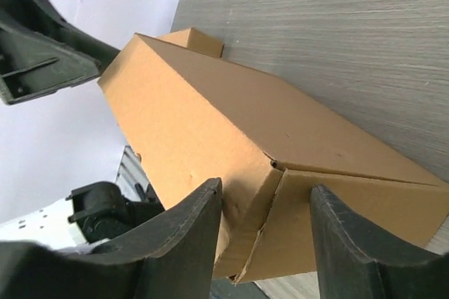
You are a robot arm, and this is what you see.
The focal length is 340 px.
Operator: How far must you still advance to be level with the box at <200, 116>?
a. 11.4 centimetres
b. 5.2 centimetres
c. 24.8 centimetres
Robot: b
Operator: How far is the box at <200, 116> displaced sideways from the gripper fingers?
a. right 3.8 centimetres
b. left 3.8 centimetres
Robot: b
